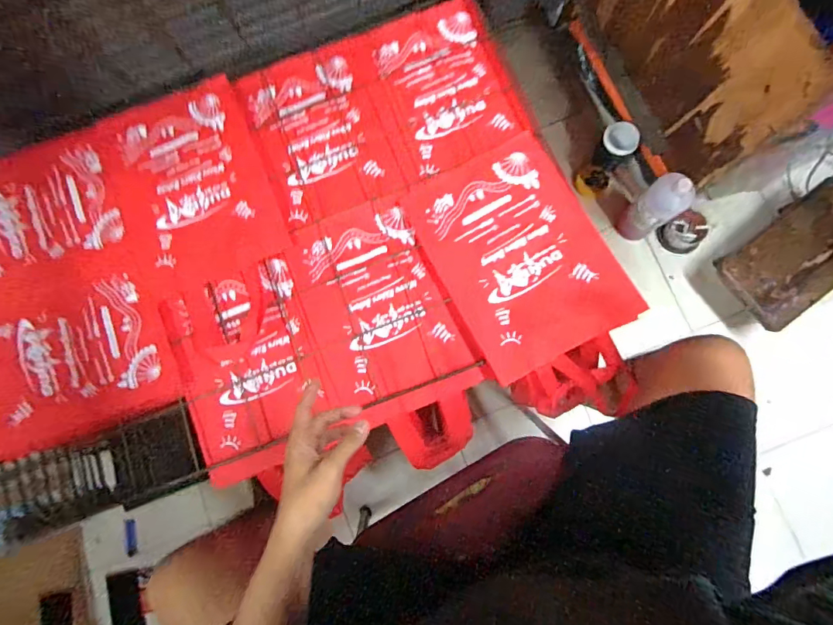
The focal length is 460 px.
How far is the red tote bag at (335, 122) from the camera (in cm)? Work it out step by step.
Opposite edges: (296, 56), (354, 207)
Real size ≈ 29.0 cm
Size in pixels = √((354 − 296)² + (207 − 56)²) = 162 px
Depth = focal length × real size ÷ size in pixels = 460 × 29.0 ÷ 162 = 82.3 cm
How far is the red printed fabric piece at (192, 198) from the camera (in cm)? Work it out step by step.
Opposite edges: (159, 99), (227, 274)
Real size ≈ 32.8 cm
Size in pixels = √((227 − 159)² + (274 − 99)²) = 188 px
Depth = focal length × real size ÷ size in pixels = 460 × 32.8 ÷ 188 = 80.3 cm
